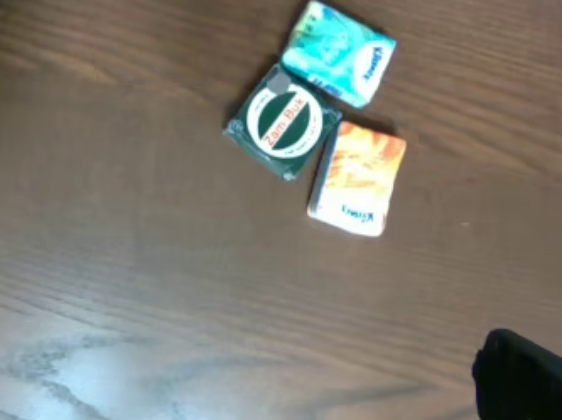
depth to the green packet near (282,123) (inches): 16
